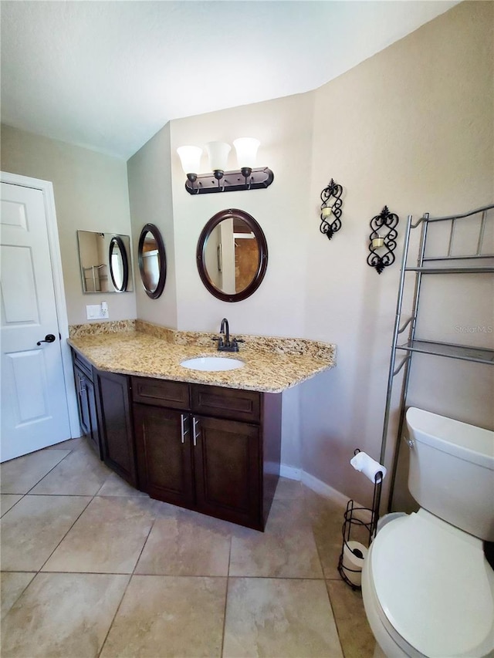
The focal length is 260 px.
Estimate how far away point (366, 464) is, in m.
1.163
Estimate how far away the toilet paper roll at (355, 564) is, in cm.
122.0
